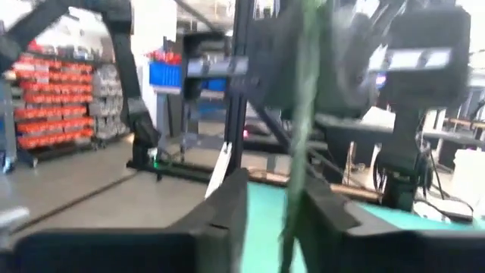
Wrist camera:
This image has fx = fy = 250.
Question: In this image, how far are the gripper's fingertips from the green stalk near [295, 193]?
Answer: 0.020 m.

